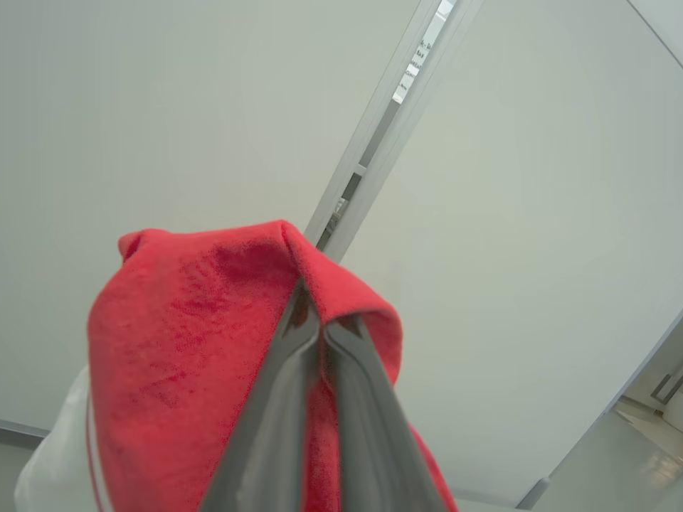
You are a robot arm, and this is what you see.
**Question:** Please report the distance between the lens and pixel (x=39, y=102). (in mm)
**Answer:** 426 millimetres.

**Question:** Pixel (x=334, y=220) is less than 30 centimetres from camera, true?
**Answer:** No.

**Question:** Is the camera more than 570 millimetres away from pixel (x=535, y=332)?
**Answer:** Yes.

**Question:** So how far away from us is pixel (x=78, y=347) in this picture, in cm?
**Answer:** 56.5 centimetres.

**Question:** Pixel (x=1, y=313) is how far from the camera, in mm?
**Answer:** 508 millimetres.

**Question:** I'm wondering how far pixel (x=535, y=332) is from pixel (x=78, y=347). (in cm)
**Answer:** 96.3 centimetres.

